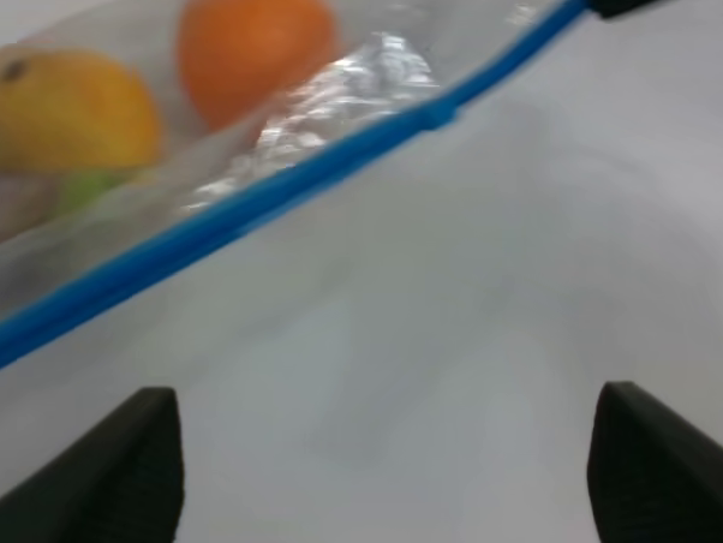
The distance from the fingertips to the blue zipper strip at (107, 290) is 0.10m.
